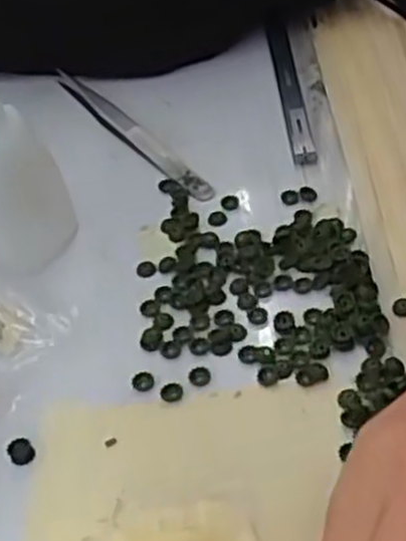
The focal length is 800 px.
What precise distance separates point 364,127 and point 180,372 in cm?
16.0

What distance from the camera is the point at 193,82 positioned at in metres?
0.443

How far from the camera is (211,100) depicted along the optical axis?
0.422 meters

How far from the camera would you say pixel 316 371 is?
11.51 inches

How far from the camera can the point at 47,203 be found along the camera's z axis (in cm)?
34.0

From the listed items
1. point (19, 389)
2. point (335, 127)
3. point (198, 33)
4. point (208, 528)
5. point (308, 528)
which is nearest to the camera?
point (208, 528)

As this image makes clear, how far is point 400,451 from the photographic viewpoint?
0.192m

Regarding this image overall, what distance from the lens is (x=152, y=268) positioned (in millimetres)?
344

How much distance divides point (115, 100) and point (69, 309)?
14.5 centimetres

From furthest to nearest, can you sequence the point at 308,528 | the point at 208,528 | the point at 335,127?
the point at 335,127, the point at 308,528, the point at 208,528

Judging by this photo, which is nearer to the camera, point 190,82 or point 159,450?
point 159,450

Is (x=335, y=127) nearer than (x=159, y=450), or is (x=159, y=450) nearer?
(x=159, y=450)

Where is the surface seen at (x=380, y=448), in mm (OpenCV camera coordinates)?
(46, 46, 201)

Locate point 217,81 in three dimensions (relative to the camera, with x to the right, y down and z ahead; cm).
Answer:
(0.8, -10.0, 43.7)

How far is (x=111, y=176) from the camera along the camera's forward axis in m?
0.387

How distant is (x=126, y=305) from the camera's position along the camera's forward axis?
32.9cm

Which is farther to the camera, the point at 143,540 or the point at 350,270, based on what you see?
the point at 350,270

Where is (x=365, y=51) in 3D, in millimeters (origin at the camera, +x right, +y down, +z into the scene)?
(87, -117, 432)

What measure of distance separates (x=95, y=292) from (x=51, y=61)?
16.6 centimetres

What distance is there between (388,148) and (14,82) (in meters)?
0.215

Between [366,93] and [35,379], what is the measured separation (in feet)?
0.730

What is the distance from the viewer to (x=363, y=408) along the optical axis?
0.277m

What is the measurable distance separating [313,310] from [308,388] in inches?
1.45
